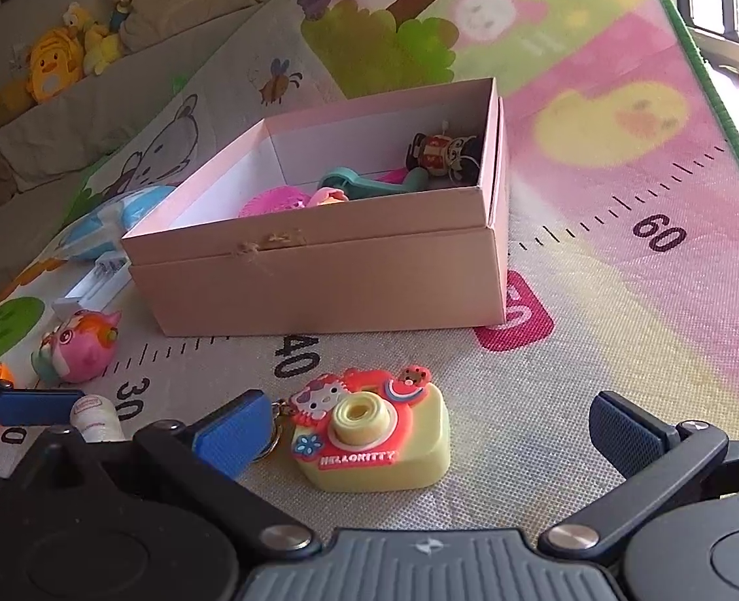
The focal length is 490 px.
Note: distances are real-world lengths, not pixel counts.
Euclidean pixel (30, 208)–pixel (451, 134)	1355 mm
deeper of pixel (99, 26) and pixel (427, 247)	Pixel (99, 26)
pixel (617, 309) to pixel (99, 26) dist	1779 mm
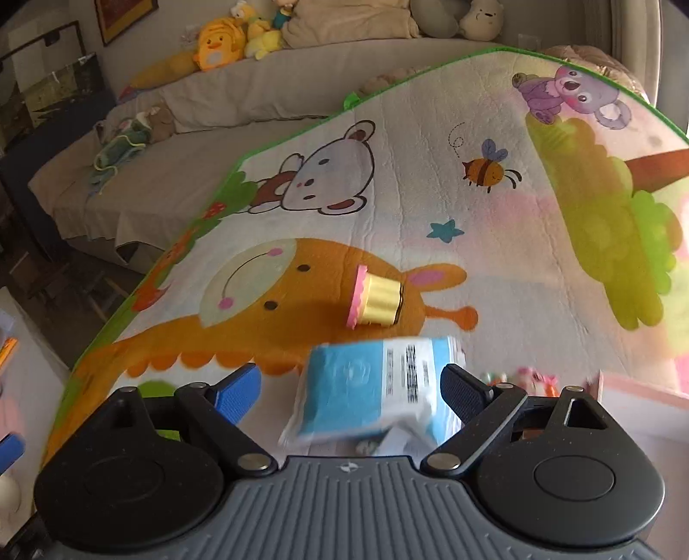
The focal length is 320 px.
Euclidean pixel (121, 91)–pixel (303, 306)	2280 mm
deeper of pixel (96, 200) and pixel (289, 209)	Pixel (96, 200)
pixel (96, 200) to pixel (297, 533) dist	1390 mm
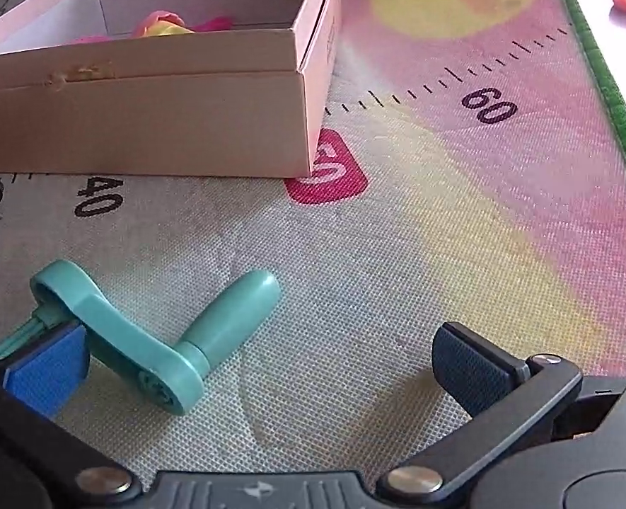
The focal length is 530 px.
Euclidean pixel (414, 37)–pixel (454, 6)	46 mm
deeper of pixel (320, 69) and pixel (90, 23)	Pixel (90, 23)
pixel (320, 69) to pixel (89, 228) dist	129 mm
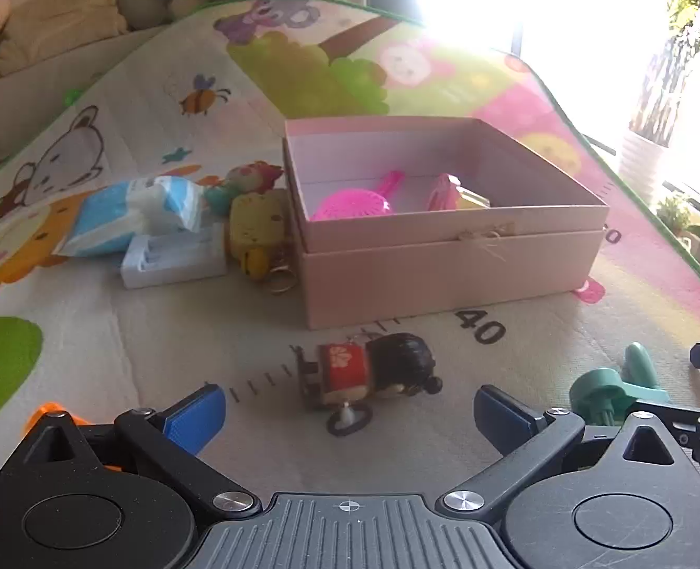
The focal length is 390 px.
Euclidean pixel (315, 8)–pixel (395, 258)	514 mm
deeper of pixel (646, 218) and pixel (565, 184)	Pixel (646, 218)
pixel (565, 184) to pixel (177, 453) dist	284 mm
